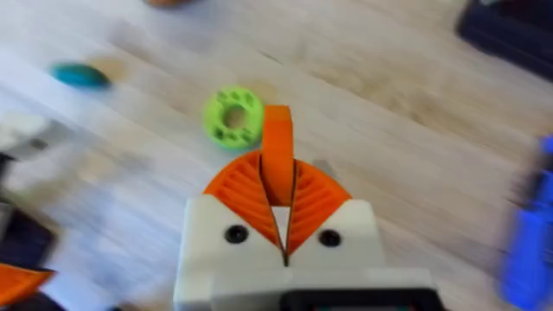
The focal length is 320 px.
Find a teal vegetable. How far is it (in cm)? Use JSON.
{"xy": [78, 74], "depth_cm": 47.8}
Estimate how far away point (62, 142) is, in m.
0.49
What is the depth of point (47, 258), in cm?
45.4
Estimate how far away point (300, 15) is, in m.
0.49
